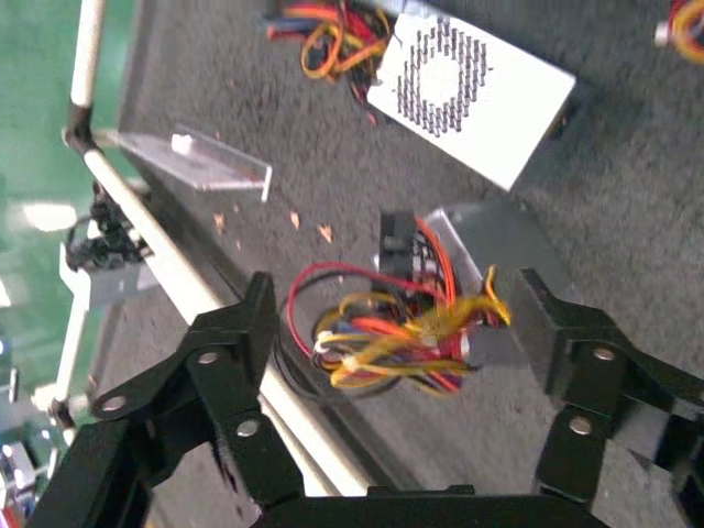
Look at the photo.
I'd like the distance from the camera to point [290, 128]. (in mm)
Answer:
It's roughly 603mm from the lens.
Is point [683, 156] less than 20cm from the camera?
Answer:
no
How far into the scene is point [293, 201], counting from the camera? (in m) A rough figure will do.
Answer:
The camera is 0.63m from point [293, 201].
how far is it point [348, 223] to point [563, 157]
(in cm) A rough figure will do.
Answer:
26cm or so.
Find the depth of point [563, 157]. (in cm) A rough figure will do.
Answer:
Around 39cm.
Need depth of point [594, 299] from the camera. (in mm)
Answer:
Approximately 399mm.
